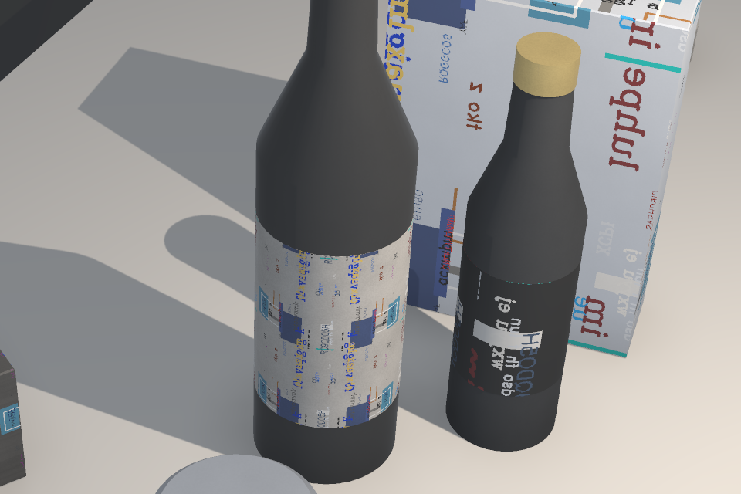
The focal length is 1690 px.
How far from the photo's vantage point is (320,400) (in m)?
0.840

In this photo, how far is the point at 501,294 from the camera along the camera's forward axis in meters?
0.838

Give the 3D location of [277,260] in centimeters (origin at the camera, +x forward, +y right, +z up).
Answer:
(79.9, -4.4, -0.6)

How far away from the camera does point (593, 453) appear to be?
90.4 centimetres

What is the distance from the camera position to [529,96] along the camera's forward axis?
78.5cm

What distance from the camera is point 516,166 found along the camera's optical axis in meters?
0.807

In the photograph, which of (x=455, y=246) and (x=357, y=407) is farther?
(x=455, y=246)

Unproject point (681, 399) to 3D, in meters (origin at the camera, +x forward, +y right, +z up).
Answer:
(0.941, 0.172, -0.085)

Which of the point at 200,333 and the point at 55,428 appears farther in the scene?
the point at 200,333

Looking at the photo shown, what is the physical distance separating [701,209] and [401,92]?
0.884ft

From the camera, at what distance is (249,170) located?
1092 millimetres

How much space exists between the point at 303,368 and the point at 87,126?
0.361 metres

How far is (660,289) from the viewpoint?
101.7cm

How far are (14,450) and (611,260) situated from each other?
1.097 ft

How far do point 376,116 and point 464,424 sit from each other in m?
0.214

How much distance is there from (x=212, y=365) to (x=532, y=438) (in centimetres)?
18.3

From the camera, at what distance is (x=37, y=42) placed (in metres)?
1.539

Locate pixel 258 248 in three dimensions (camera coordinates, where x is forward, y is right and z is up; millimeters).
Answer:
(812, -53, -1)

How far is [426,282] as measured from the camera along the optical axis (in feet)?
3.210

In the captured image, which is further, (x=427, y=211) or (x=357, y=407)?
(x=427, y=211)

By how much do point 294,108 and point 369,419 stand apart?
0.593ft
